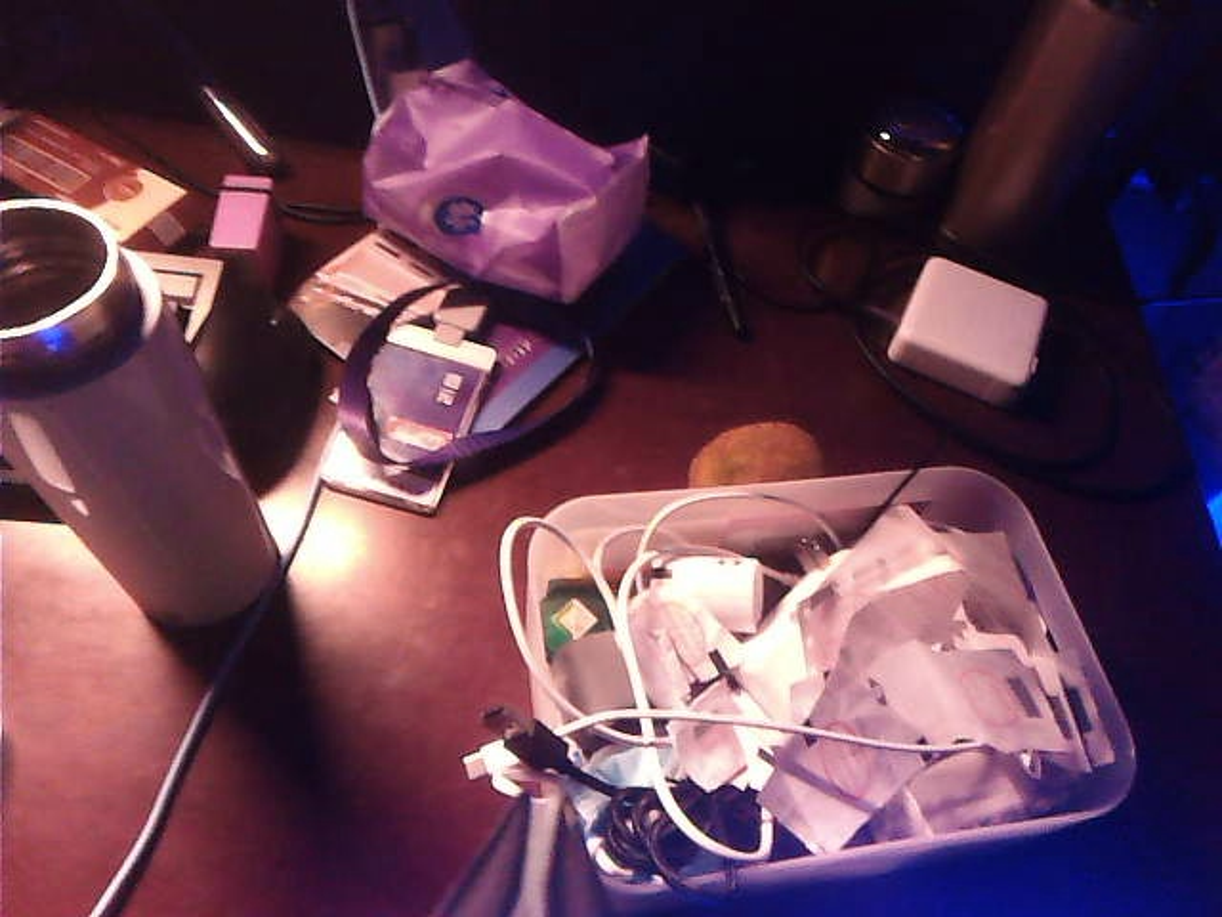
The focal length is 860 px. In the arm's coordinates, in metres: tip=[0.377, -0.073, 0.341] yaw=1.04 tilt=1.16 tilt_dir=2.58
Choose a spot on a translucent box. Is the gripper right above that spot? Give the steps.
Translucent box: at (1041, 575)
Where the gripper would land: below the picture
Offset right in the picture ≈ 0.203 m
Offset up in the picture ≈ 0.163 m
Picture right, in the arm's axes = (cos(yaw), sin(yaw)) = (cos(1.04), sin(1.04)) = (0.506, 0.862)
Picture up, in the arm's axes = (-sin(yaw), cos(yaw)) = (-0.862, 0.506)
Move = offset right * picture right + offset up * picture up = 0.203 * (0.506, 0.862) + 0.163 * (-0.862, 0.506) = (-0.038, 0.257) m
Goal = tip + move = (0.377, -0.073) + (-0.038, 0.257) = (0.339, 0.184) m
Length of the move = sqrt((-0.038)^2 + 0.257^2) = 0.260 m
Lined up (within 0.02 m)? 0.260 >= 0.02, so no
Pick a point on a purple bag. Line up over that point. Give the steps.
Purple bag: at (501, 176)
Where the gripper would land: below the picture
Offset right in the picture ≈ -0.050 m
Offset up in the picture ≈ 0.372 m
Picture right, in the arm's axes = (cos(yaw), sin(yaw)) = (cos(1.04), sin(1.04)) = (0.506, 0.862)
Picture up, in the arm's axes = (-sin(yaw), cos(yaw)) = (-0.862, 0.506)
Move = offset right * picture right + offset up * picture up = -0.050 * (0.506, 0.862) + 0.372 * (-0.862, 0.506) = (-0.346, 0.145) m
Goal = tip + move = (0.377, -0.073) + (-0.346, 0.145) = (0.031, 0.072) m
Length of the move = sqrt((-0.346)^2 + 0.145^2) = 0.375 m
Lined up before moving (within 0.02 m)? 0.375 >= 0.02, so no
